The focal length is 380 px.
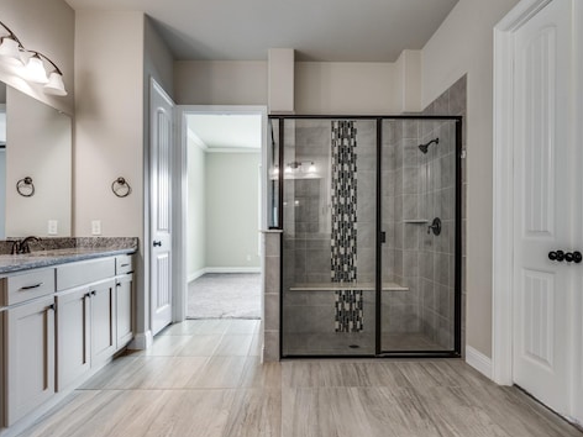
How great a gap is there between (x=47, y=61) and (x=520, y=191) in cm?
337

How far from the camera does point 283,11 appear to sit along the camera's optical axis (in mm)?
3241

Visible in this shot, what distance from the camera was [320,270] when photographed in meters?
3.25

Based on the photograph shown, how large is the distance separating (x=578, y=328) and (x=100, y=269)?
2.83m

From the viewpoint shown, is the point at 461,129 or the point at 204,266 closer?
the point at 461,129

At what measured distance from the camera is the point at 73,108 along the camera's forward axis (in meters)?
3.17

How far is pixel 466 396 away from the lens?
2.21 m

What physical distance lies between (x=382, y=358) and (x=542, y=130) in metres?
1.90

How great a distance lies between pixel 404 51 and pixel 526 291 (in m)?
2.77

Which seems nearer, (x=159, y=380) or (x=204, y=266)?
(x=159, y=380)

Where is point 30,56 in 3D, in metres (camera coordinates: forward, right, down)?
(2.67, -1.81, -1.12)

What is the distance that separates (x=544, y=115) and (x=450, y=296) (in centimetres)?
149

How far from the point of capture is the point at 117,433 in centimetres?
182

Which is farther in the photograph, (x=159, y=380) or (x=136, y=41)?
(x=136, y=41)

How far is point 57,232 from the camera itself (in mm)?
2981

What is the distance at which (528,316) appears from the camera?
2.24 metres

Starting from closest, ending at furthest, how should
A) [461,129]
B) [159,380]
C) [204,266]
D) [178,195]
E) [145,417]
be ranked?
[145,417] → [159,380] → [461,129] → [178,195] → [204,266]

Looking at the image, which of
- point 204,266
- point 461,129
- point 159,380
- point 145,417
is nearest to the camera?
point 145,417

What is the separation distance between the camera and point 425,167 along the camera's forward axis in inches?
129

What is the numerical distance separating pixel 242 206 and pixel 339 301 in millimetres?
5635

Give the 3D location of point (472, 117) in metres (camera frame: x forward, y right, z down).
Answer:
(2.78, 1.32, -0.73)

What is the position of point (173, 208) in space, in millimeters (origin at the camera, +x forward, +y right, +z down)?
(4043, -1260, -106)

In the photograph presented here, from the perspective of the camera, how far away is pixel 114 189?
10.3ft
